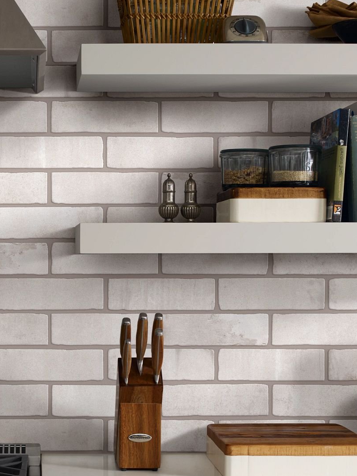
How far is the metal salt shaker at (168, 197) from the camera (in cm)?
194.5
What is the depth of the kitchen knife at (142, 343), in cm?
180.0
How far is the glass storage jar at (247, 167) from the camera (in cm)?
188.2
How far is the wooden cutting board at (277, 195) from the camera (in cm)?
181.5
